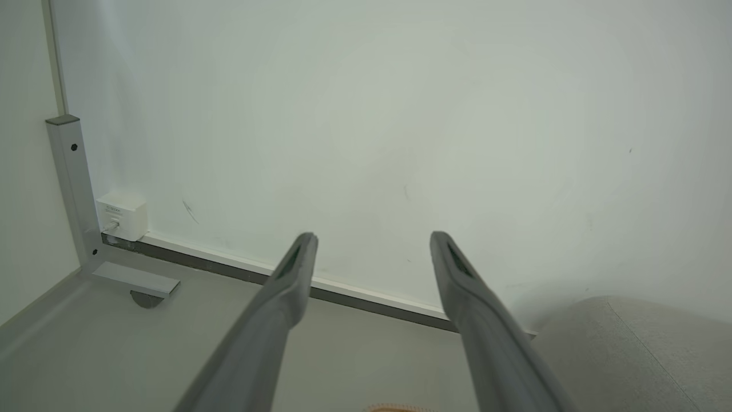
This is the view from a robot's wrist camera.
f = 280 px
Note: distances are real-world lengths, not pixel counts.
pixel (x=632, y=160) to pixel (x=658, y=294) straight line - 44 cm.
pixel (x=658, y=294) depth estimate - 71 cm.
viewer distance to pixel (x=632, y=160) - 55 cm.
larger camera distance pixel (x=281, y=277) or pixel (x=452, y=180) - Pixel (x=452, y=180).
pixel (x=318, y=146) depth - 57 cm.
